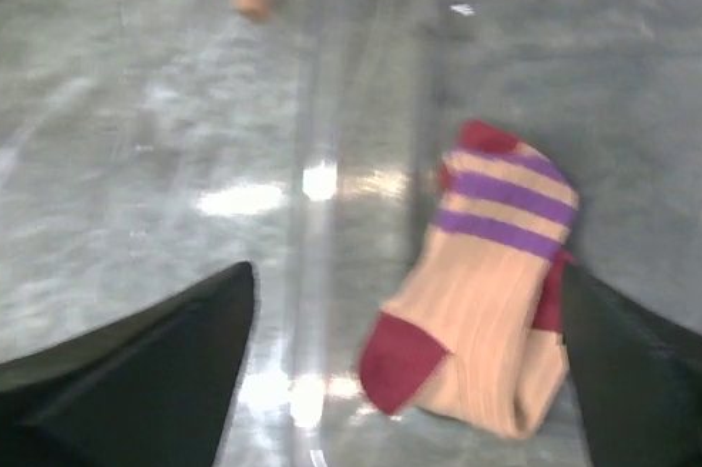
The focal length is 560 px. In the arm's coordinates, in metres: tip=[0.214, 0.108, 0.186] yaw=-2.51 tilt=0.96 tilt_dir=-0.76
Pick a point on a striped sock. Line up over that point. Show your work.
Striped sock: pixel (449, 346)
Where the gripper would land: (488, 261)
Offset right in the image ≈ -0.021 m
Offset up in the image ≈ -0.044 m
Image right, in the arm's axes = (cos(yaw), sin(yaw)) = (cos(-2.51), sin(-2.51)) = (-0.807, -0.590)
Image up, in the arm's axes = (-sin(yaw), cos(yaw)) = (0.590, -0.807)
Move = offset right · image right + offset up · image up = -0.021 · (-0.807, -0.590) + (-0.044) · (0.590, -0.807) = (-0.009, 0.048) m
Goal = tip + move = (0.214, 0.108) + (-0.009, 0.048) = (0.205, 0.156) m
Length of the move = √((-0.009)² + 0.048²) = 0.049 m
Lined up to begin with (within 0.02 m)? 0.049 ≥ 0.02, so no
